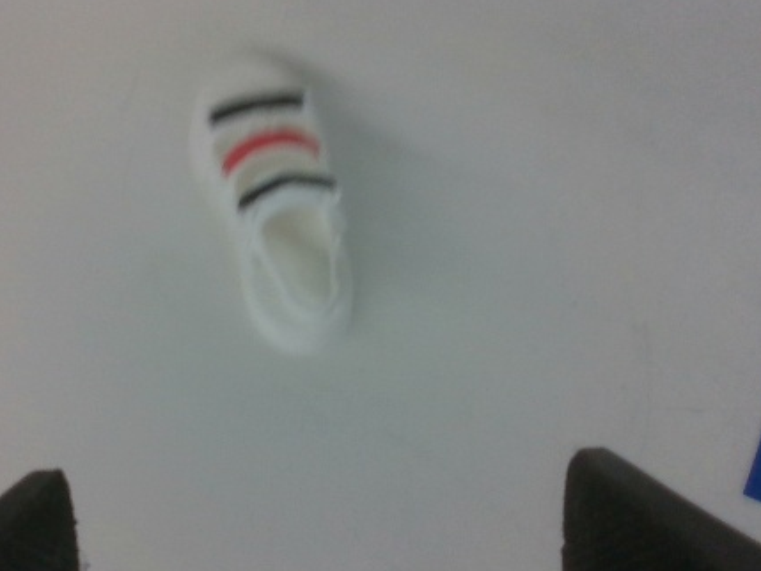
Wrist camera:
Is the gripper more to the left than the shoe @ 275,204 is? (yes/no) No.
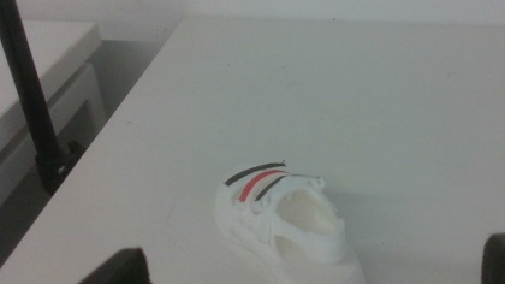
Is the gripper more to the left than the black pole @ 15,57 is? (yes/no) No.
